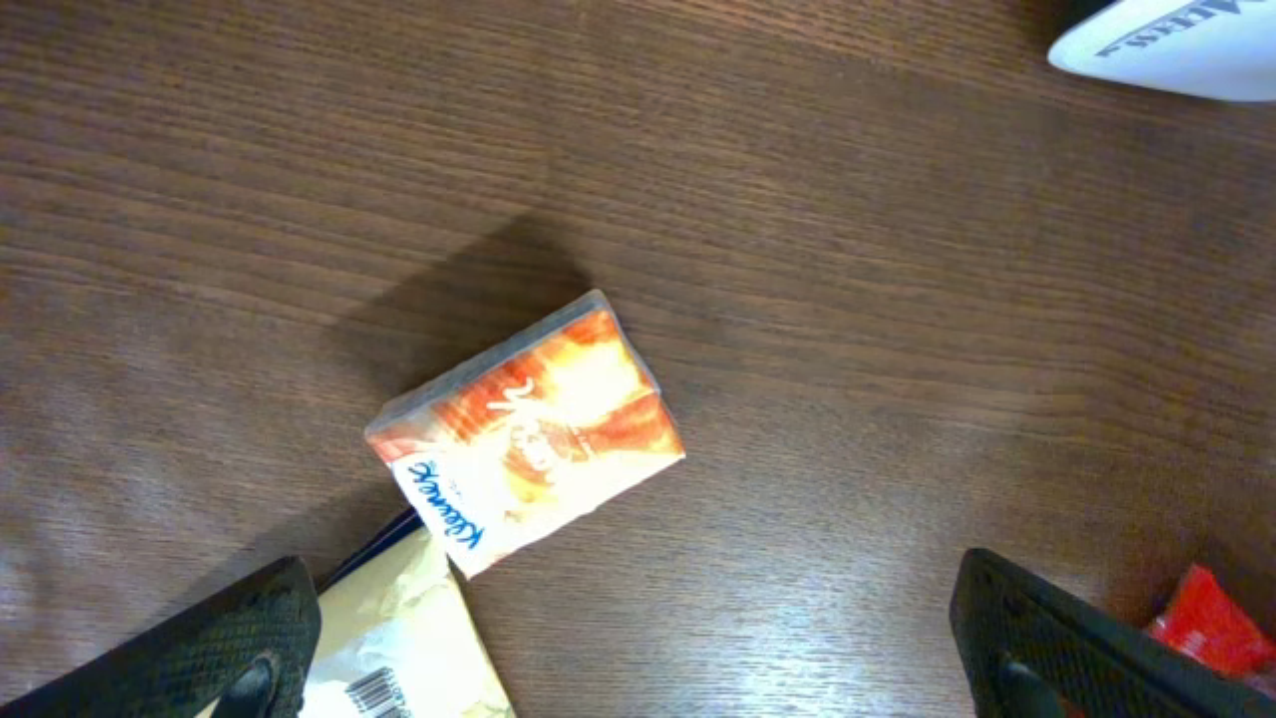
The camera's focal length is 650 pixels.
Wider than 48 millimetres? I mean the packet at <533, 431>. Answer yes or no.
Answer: yes
